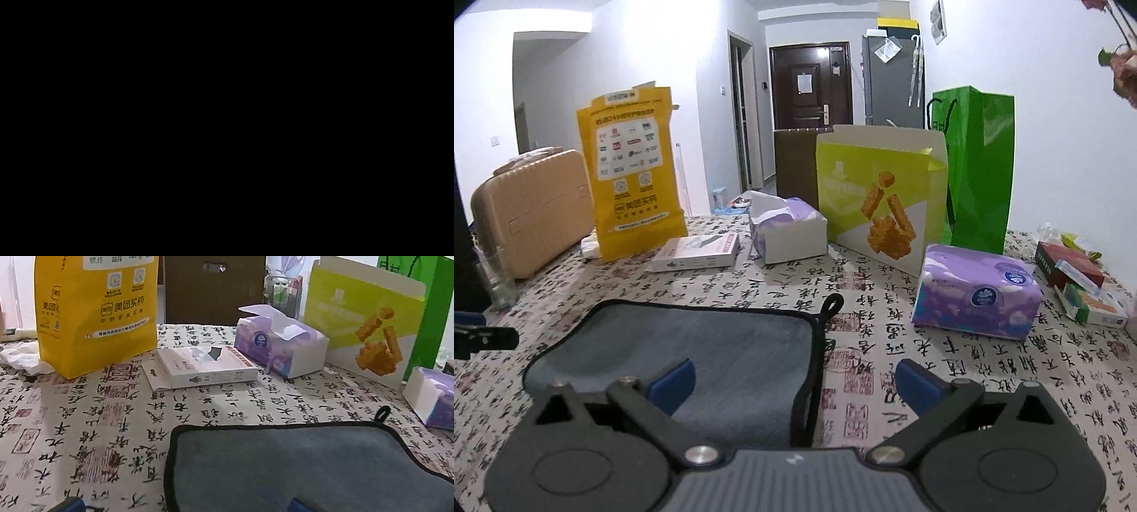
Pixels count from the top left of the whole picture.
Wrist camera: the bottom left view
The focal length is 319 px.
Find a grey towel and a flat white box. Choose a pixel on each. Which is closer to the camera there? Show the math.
Grey towel: pixel (296, 474), depth ~ 28.8 cm
Flat white box: pixel (202, 368), depth ~ 44.1 cm
Depths: 28.8 < 44.1
Answer: grey towel
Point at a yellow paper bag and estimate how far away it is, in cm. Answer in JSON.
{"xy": [98, 270], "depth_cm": 36.7}
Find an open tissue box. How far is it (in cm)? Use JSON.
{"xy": [280, 347], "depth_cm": 46.4}
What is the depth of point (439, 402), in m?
0.362
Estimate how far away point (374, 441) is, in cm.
33.6
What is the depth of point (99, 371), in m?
0.474
